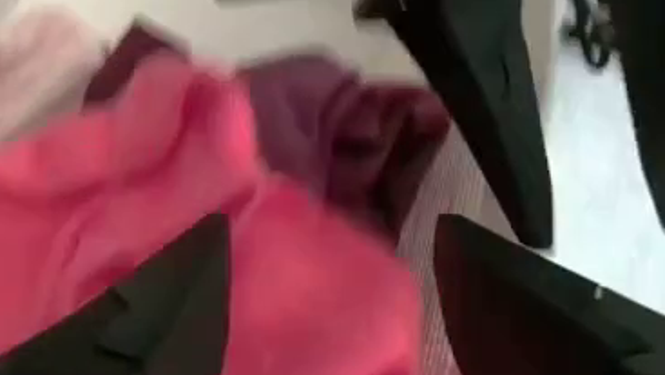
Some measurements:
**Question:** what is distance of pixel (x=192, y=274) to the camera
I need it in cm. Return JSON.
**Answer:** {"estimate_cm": 7.7}

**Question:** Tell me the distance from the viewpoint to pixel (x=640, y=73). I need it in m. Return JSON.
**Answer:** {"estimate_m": 0.159}

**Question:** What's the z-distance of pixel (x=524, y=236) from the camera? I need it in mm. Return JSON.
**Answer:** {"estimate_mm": 140}

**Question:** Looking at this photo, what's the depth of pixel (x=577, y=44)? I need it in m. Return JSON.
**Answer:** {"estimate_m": 0.514}

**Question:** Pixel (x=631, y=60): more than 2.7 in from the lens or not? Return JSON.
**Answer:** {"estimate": true}

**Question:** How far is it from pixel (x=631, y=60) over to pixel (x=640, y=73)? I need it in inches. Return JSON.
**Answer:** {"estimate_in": 0.2}

